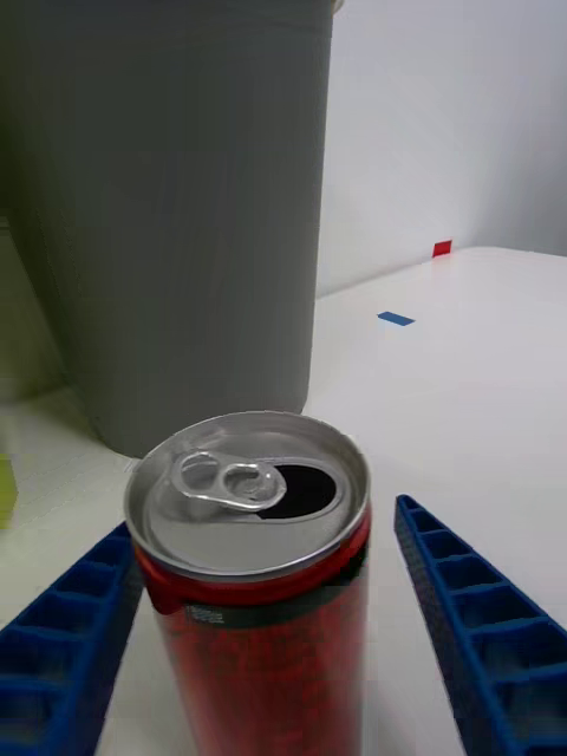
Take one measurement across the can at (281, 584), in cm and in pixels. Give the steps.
True span ≈ 4.7 cm
Edge pixels: (147, 584), (366, 584)
Span in pixels = 366 - 147 = 219 px
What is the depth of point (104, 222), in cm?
20.5
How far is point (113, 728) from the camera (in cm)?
15.1
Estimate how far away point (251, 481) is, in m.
0.104
